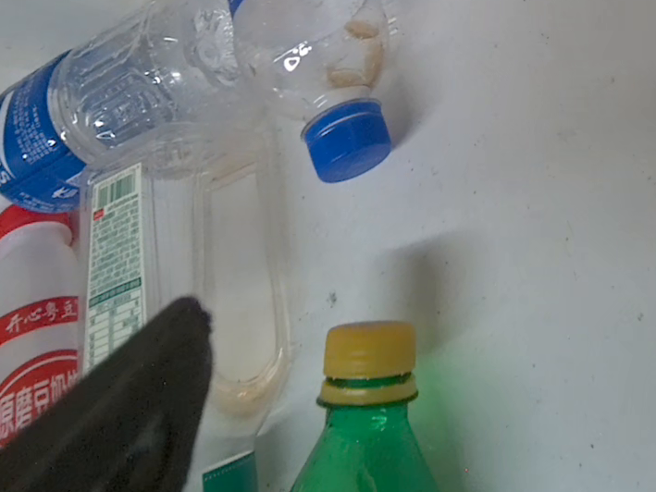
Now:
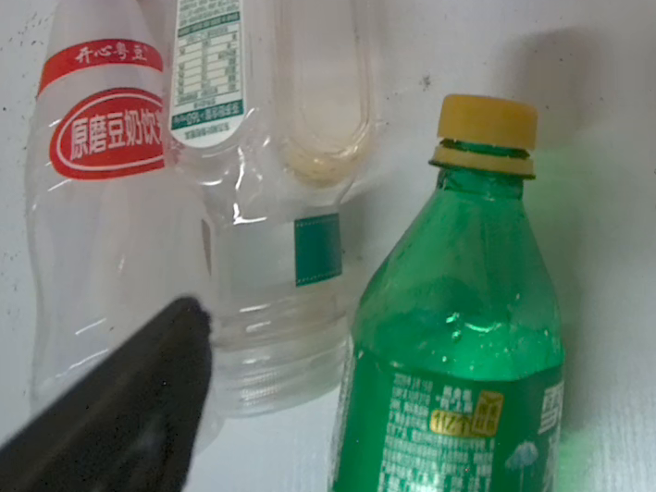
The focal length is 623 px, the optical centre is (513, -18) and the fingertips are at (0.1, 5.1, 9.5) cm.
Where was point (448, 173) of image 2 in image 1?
[333, 412]
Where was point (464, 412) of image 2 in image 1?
out of view
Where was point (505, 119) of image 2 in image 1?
[385, 347]
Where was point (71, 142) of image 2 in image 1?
out of view
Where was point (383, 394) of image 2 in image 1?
out of view
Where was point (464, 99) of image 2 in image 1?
[347, 331]
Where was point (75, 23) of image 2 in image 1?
[8, 289]
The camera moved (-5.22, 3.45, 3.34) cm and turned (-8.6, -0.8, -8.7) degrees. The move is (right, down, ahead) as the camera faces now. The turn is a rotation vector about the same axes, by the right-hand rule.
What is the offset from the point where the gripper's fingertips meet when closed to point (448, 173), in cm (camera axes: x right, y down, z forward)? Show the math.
In image 1: (333, 412)
Lens distortion: small
Without the rotation = (333, 412) rotated by (8.6, 0.8, 8.7) degrees = (306, 257)
Disparity in x = 306 - 448 = -142 px
Pixels from centre = 306 - 513 = -207 px
Depth = (focal length * move right - pixels from centre * move ahead) / disparity = (623 * (-5.22) - (-207) * 3.34) / (-142) = (-3252.06 - (-691.38)) / (-142) = -2560.68 / (-142) = 18.0 cm
Right of the camera ≈ -1.9 cm
Down from the camera ≈ 5.1 cm
Offset = (right, down, depth) - fingertips = (-1.9, 5.1, 18.0) - (0.1, 5.1, 9.5) = (-2.0, 0.0, 8.5) cm
Would the fingertips close on that exact spot? no
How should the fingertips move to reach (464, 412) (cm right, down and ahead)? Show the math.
In image 1: out of view, so can't triangulate
Depth ≈ 14.8 cm
Right of the camera ≈ -1.2 cm
Down from the camera ≈ 9.5 cm
Offset = (right, down, depth) - fingertips = (-1.2, 9.5, 14.8) - (0.1, 5.1, 9.5) = (-1.3, 4.4, 5.3) cm
Would the fingertips close on that exact spot? no
